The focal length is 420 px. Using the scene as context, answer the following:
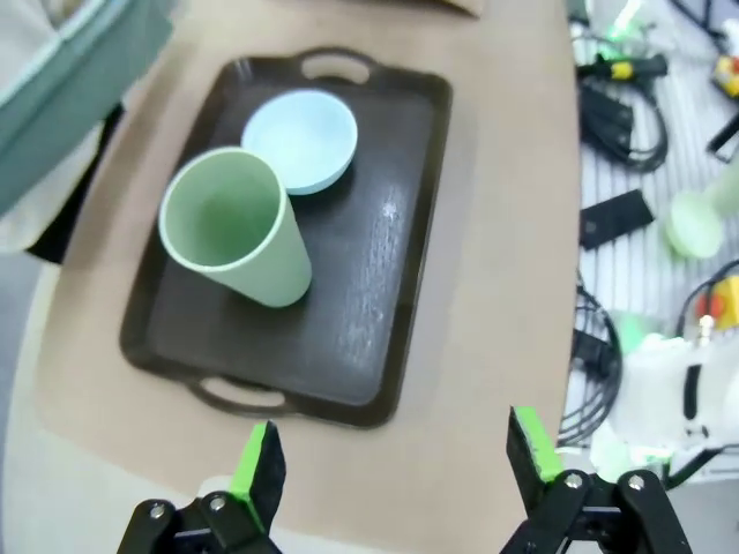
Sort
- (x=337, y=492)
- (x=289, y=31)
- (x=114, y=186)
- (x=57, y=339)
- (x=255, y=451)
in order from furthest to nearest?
(x=289, y=31) → (x=114, y=186) → (x=57, y=339) → (x=337, y=492) → (x=255, y=451)

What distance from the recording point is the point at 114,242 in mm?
426

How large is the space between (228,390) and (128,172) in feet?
0.98

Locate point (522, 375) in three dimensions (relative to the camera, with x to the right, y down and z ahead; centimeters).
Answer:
(14.5, 8.8, 37.6)

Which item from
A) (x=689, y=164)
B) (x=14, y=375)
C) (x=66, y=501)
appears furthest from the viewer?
(x=14, y=375)

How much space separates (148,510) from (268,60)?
507mm

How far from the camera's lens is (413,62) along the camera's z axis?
1.571ft

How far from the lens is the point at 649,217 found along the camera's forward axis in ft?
1.81

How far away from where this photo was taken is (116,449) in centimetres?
36.4

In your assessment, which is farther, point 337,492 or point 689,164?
point 689,164

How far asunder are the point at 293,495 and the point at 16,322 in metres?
1.62

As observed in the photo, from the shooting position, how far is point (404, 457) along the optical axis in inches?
14.18

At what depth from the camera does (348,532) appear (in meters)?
0.34

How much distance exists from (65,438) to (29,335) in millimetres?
1321

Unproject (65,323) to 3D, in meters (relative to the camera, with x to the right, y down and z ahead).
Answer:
(-0.358, 0.048, 0.402)

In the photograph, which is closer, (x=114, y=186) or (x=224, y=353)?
(x=224, y=353)

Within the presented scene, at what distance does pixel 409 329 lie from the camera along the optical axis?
363 millimetres

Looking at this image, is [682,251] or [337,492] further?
[682,251]

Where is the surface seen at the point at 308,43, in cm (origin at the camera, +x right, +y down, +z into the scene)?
(-8.1, -31.9, 49.3)

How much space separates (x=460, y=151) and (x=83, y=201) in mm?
498

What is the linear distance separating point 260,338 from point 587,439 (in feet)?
1.38

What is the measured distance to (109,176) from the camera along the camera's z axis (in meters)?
0.45

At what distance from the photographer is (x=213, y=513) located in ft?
0.28
